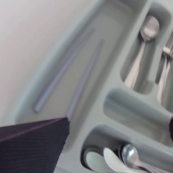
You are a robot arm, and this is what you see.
### For this image, determine the depth of the spoon at [148, 28]. Answer in meters. Just the number.
0.325

### Please tell me the depth of the drawer tray at [106, 17] as seen from the camera. Answer in meters. Just the number.
0.326

### From the camera, how far is the point at [47, 101]? Answer in meters. Just the number.
0.229

### Find the distance between the drawer tray at [106, 17] and the spoon at [148, 28]. Answer in meters. Just the number.
0.091

### What's the distance from my viewpoint to the point at [156, 136]? Answer in meters. Just the number.
0.236

### I need to know which is nearer the camera, the point at [86, 112] or the point at [75, 57].
point at [86, 112]

### Of the two, the point at [5, 23] and the point at [63, 157], which is closest to the camera?
point at [63, 157]

### Please determine how far apart the point at [37, 120] and the point at [47, 101] are. Answer in meters. Just the number.
0.029

